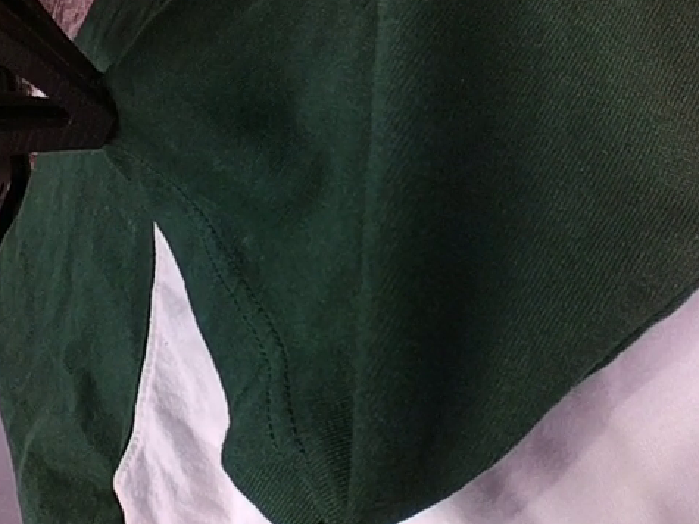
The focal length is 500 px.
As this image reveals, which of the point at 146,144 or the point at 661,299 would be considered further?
the point at 146,144

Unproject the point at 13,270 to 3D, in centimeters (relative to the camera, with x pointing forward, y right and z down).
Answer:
(24.6, -19.3, 0.3)

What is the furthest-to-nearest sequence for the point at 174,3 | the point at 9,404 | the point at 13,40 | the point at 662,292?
the point at 9,404, the point at 174,3, the point at 13,40, the point at 662,292

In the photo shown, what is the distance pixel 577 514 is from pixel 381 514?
44mm

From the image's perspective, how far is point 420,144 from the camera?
9.4 cm

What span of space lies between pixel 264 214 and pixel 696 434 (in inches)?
4.64

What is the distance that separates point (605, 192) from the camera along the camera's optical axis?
0.085m

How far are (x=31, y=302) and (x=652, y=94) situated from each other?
282 mm

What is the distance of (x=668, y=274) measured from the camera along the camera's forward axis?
8.1 centimetres

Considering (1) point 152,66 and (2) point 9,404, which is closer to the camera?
(1) point 152,66

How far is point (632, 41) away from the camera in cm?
8.0

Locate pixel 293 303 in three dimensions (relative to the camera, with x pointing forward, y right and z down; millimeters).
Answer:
(128, -14, 11)

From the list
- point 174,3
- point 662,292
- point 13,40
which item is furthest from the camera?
point 174,3

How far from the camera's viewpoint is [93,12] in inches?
8.65

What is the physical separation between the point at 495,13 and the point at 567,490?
0.101 metres

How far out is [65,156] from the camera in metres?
0.223

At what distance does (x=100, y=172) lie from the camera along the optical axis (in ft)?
0.657

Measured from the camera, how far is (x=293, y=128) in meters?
0.129

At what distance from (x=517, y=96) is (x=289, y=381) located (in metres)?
0.084

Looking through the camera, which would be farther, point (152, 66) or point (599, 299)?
point (152, 66)

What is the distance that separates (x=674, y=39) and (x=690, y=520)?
97 mm

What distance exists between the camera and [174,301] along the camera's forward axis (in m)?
0.165

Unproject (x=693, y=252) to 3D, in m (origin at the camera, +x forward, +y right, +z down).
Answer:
(0.078, 0.063, -0.002)
